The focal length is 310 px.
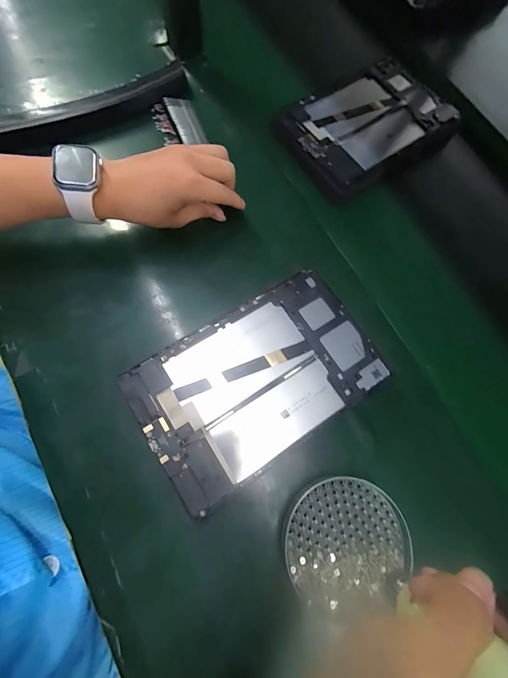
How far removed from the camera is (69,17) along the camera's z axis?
0.461 m

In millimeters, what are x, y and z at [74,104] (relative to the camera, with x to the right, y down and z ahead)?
(-230, -299, 399)

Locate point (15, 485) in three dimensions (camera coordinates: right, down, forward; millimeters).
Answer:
(-233, 143, 306)

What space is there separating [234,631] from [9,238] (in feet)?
1.504

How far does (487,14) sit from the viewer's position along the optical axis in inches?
23.18

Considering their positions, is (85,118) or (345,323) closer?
(345,323)

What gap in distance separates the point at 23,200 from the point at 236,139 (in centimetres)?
28.3

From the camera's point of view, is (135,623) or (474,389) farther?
(474,389)

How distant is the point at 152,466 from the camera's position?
30.6 cm

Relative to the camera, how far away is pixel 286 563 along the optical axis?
279 mm

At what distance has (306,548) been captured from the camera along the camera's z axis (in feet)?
0.930

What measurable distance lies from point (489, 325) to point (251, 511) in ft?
1.429

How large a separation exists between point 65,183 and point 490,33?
2.809 feet

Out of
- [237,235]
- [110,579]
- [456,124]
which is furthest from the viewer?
[456,124]

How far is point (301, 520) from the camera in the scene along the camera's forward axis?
0.953ft

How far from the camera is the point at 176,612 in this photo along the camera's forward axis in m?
0.277

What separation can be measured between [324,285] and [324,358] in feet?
0.278

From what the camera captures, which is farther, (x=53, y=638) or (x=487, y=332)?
(x=487, y=332)

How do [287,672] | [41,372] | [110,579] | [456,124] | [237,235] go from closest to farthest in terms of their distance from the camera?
[287,672]
[110,579]
[41,372]
[237,235]
[456,124]

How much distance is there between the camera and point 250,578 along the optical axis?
0.929ft

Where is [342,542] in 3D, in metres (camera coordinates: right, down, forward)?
(0.081, 0.188, 0.288)

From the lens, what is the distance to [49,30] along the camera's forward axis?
0.450 m

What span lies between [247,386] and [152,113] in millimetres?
393
